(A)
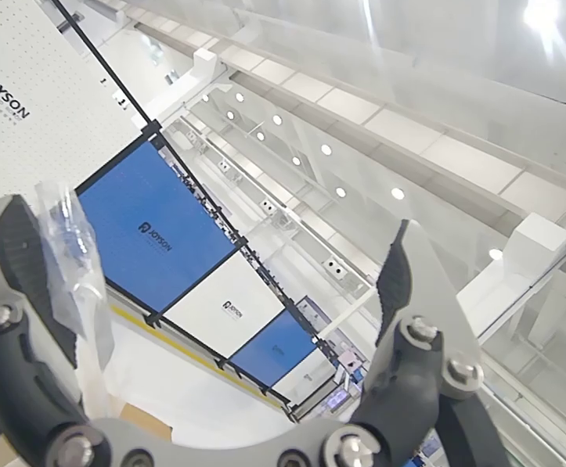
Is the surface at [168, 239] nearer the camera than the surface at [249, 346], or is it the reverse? the surface at [168, 239]
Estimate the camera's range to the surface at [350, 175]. 12.33 m
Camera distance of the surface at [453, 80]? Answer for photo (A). 9.06 m
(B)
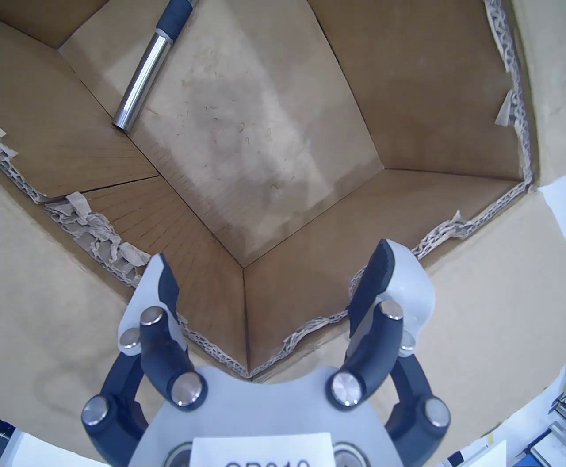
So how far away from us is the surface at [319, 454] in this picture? 0.06 m
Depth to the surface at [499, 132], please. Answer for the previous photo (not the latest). 9.20 m
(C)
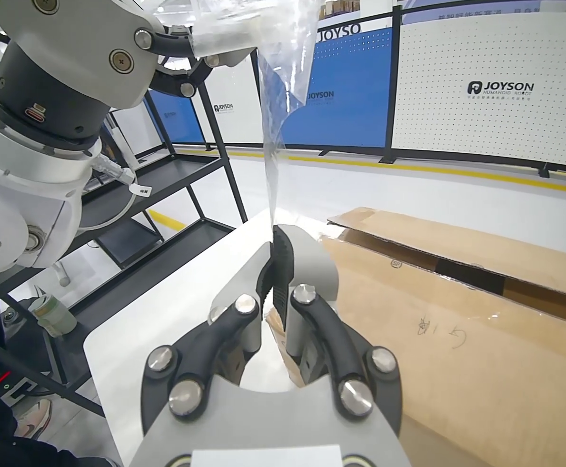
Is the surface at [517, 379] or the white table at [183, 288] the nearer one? the surface at [517, 379]
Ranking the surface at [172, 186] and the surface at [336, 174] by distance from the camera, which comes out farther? the surface at [336, 174]
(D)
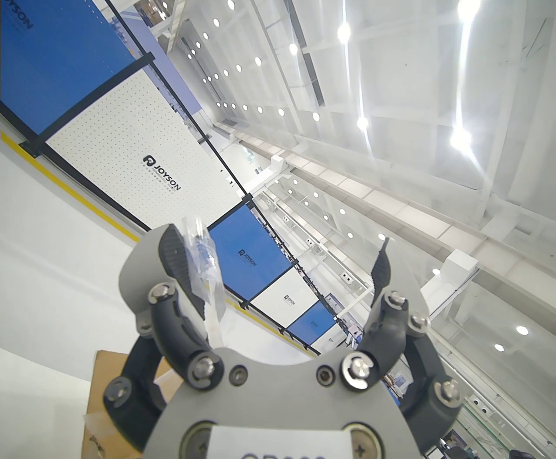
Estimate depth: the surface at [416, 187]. 8.86 m
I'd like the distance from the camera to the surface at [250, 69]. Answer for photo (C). 2.59 m
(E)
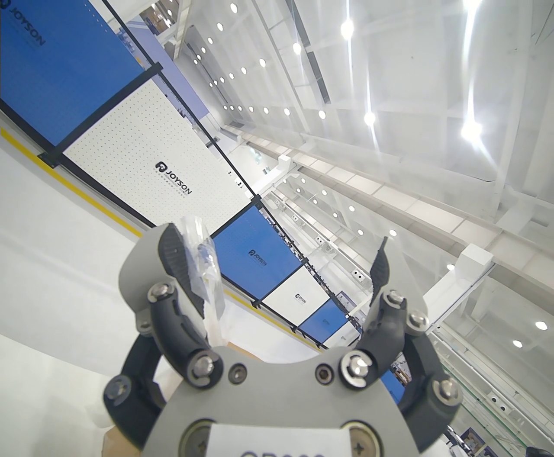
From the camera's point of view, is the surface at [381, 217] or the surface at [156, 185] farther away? the surface at [381, 217]
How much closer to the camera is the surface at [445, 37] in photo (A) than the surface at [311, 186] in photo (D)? 5.14 m
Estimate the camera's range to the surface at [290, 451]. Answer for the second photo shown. 0.06 m
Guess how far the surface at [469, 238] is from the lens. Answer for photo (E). 6.90 m
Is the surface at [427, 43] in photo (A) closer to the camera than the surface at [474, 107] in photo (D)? no
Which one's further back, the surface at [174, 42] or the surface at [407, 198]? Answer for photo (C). the surface at [407, 198]
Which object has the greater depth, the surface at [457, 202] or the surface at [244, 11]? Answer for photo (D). the surface at [244, 11]
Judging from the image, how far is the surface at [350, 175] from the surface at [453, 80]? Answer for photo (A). 4.11 m
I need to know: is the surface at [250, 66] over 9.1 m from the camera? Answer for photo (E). yes
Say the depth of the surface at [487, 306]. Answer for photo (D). 7.97 m
